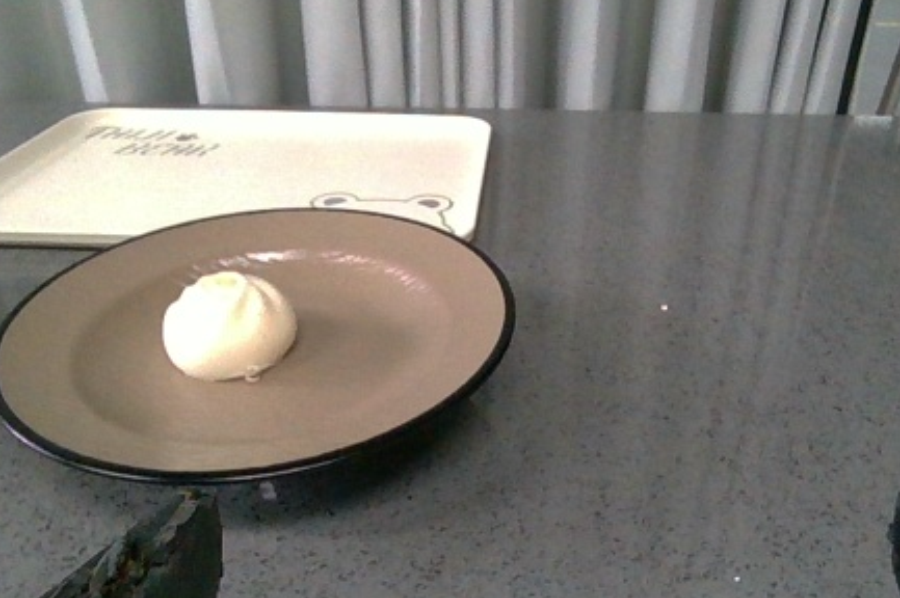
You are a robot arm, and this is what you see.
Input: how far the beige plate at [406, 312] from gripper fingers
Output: Approx. 0.31 m.
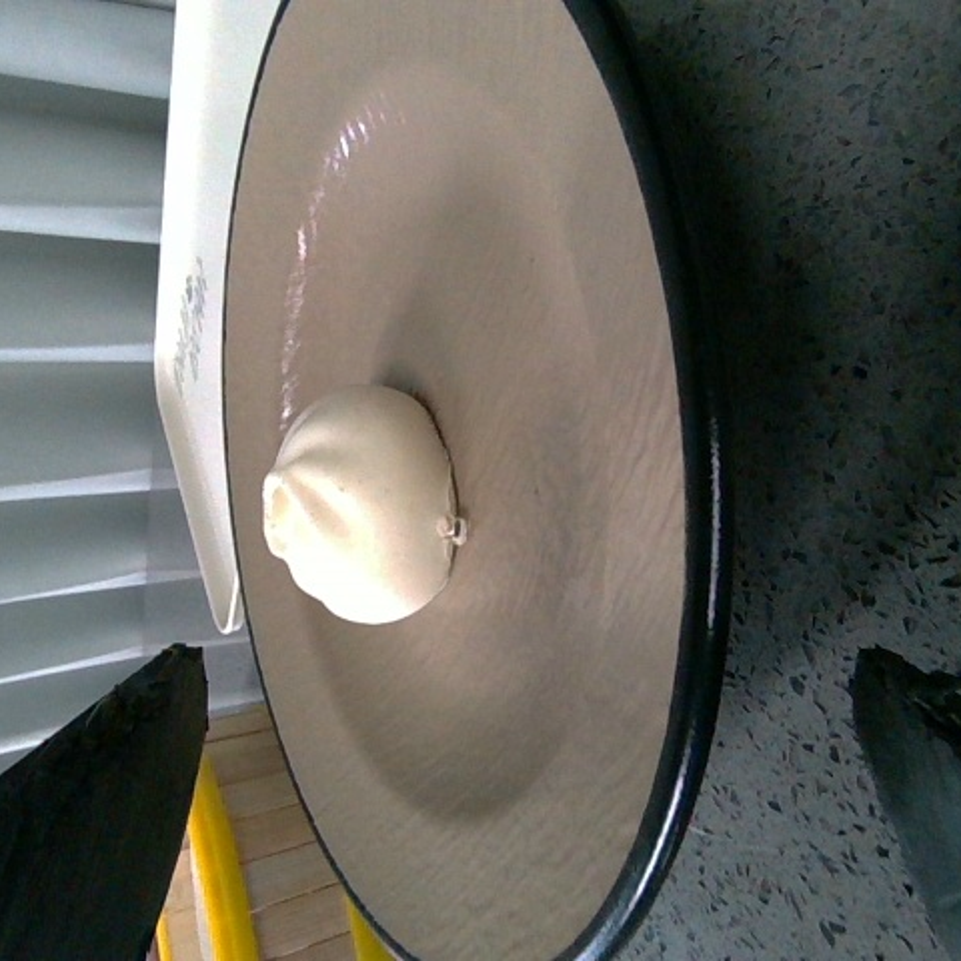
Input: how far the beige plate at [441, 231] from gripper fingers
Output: Approx. 0.12 m.
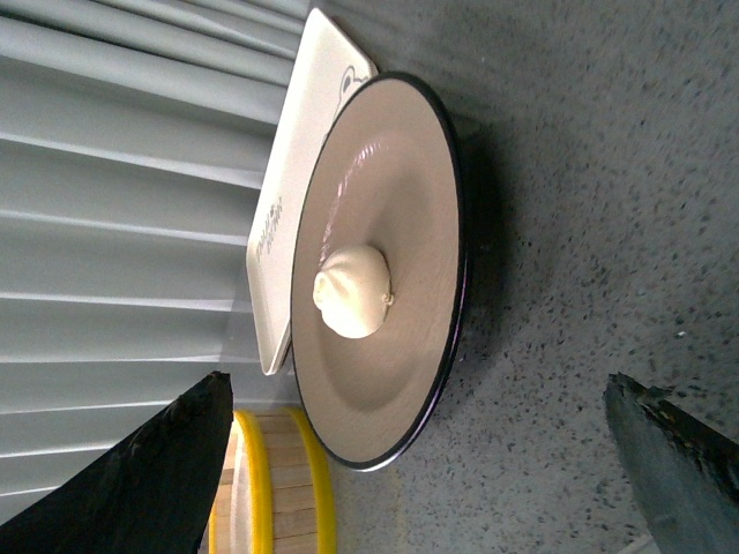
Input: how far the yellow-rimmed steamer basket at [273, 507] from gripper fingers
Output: Approx. 0.31 m.
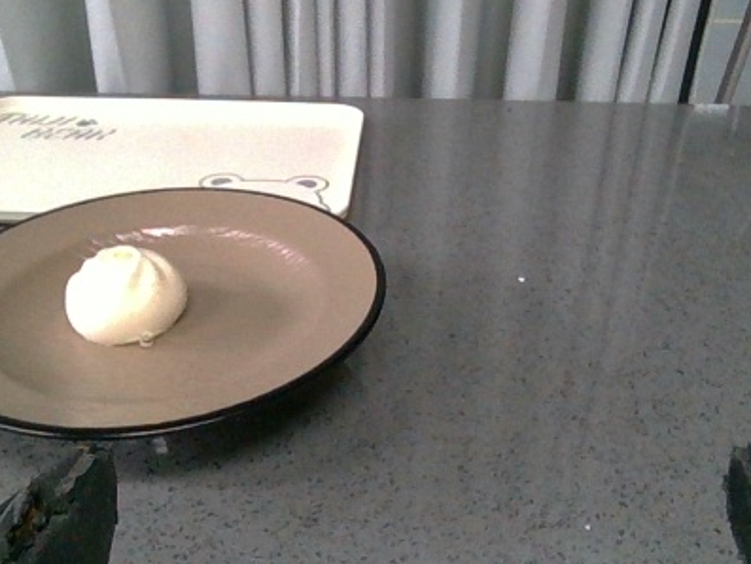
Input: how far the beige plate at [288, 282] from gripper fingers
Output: Approx. 0.31 m.
